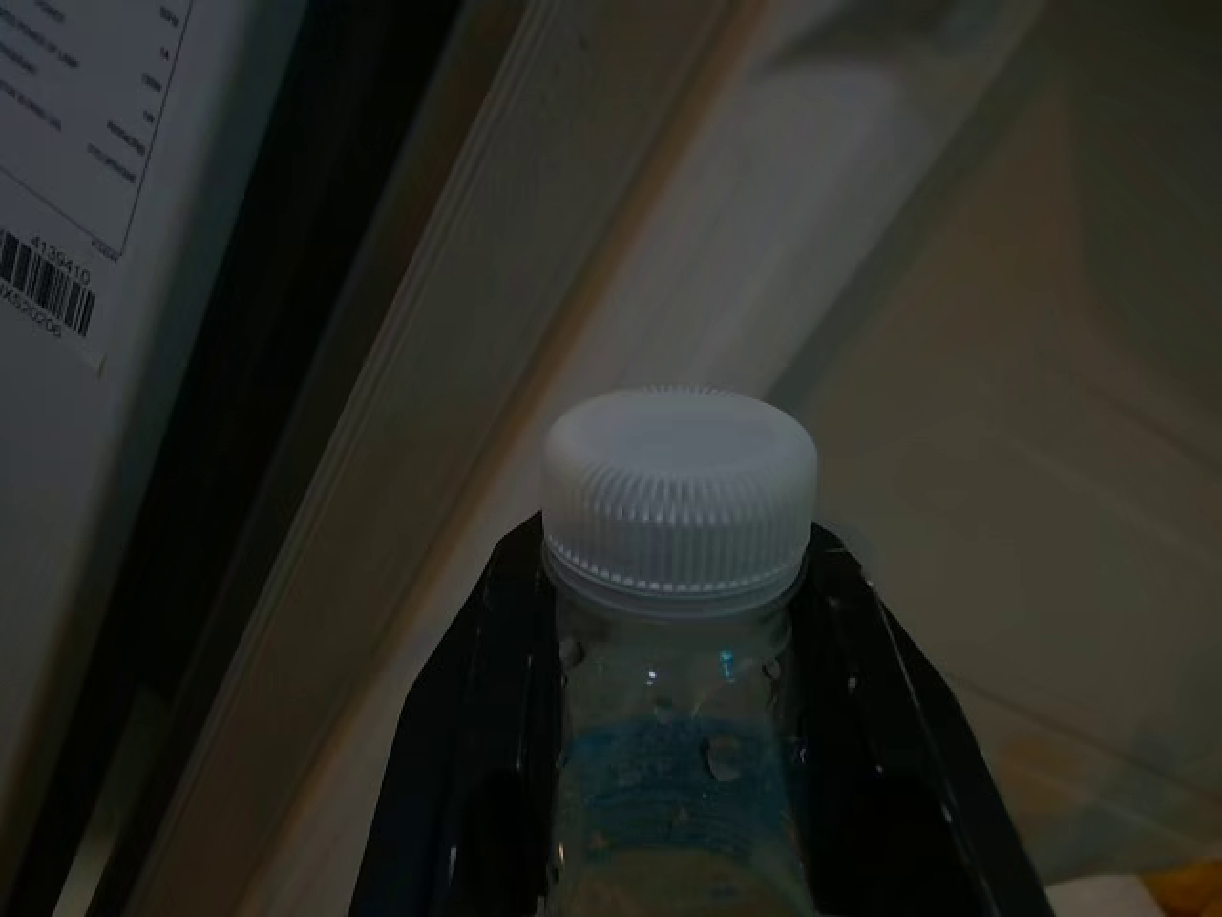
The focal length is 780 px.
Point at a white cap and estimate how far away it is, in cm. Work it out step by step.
Pixel: (680, 488)
Edges: (545, 498), (814, 498)
Apparent size = 814 - 545 = 269 px
Physical size ≈ 2.6 cm
Distance = focal length * physical size / apparent size = 780 * 2.6 / 269 = 7.5 cm
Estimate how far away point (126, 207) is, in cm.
13.9
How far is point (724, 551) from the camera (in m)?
0.07
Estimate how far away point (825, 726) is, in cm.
7.3
